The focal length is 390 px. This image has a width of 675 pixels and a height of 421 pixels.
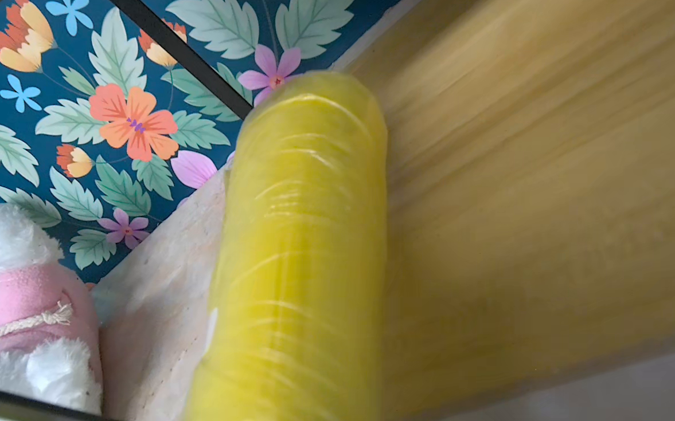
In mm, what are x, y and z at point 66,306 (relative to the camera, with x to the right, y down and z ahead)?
(-200, 66, 252)

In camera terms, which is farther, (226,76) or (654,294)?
(226,76)

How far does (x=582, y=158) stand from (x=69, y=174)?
1.373ft

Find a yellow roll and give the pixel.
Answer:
(293, 280)

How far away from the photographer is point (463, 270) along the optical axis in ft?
0.463

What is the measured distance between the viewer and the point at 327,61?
0.333 metres

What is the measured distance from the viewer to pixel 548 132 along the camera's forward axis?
0.487 ft

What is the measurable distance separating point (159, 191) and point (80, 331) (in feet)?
0.555

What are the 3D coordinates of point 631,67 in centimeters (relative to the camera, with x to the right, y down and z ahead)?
(9.2, -4.2, 14.3)

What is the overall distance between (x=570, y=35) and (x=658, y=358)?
10.9 cm

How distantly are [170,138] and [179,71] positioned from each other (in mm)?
66

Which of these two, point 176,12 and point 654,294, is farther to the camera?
point 176,12

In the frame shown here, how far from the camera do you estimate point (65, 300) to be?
0.881ft

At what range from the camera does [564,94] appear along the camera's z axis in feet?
0.498

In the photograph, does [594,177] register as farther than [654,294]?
Yes

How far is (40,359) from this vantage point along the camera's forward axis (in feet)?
0.643

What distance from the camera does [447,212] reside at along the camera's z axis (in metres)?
0.156

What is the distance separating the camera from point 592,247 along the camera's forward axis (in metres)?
0.123
